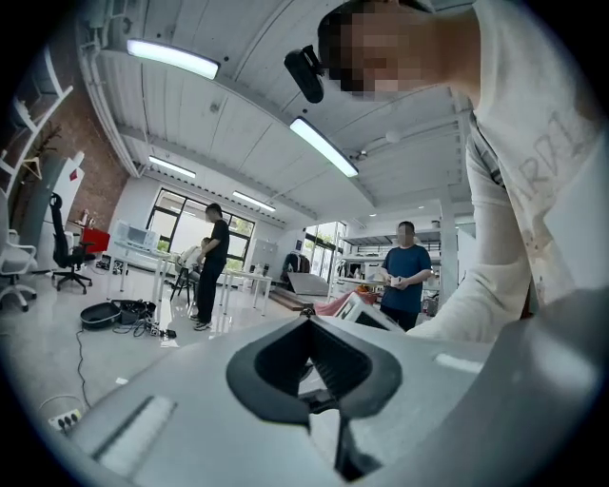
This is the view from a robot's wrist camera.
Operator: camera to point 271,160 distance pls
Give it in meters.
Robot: The depth is 2.469 m.
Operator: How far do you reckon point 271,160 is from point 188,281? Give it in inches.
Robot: roughly 103.7 in
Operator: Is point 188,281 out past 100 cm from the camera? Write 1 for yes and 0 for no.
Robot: 1
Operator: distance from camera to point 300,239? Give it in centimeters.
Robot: It's 572.0 cm away.
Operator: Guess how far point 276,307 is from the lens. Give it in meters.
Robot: 3.326 m or so.
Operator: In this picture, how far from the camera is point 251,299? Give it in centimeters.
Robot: It's roughly 359.7 cm from the lens.
